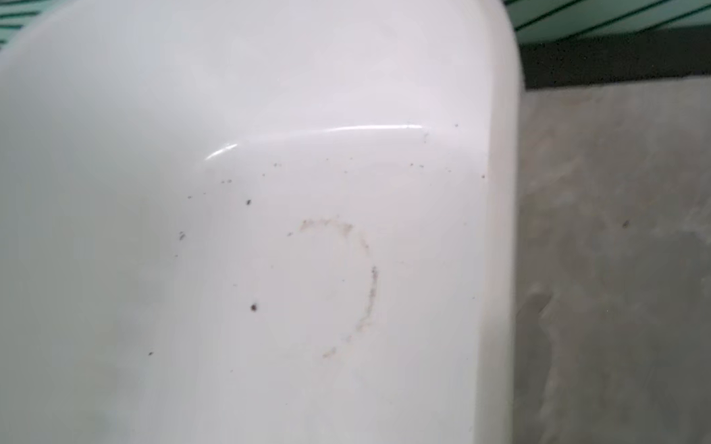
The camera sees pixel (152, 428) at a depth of 178 millimetres.
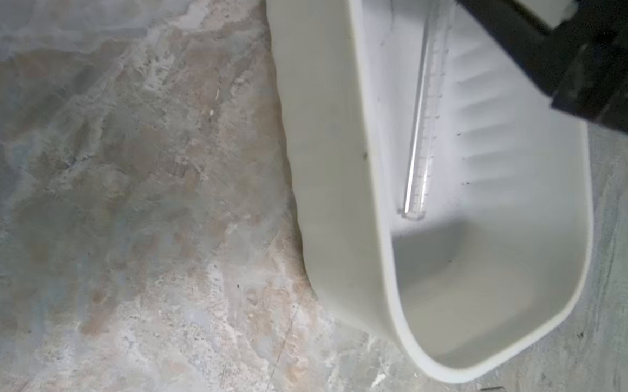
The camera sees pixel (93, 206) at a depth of 130 millimetres.
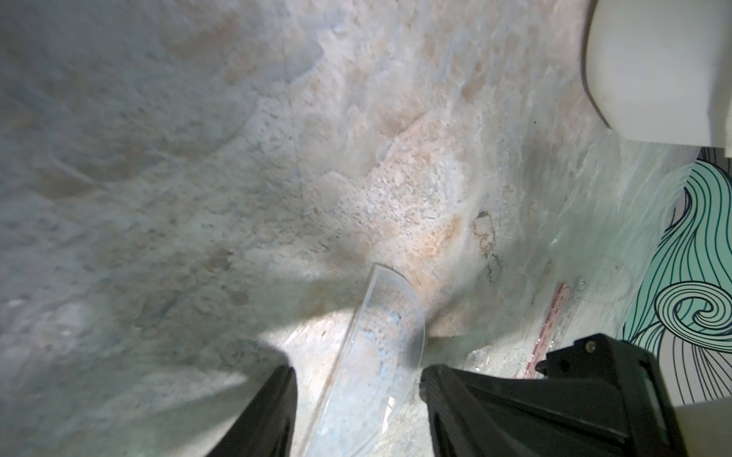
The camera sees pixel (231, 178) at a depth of 71 millimetres.
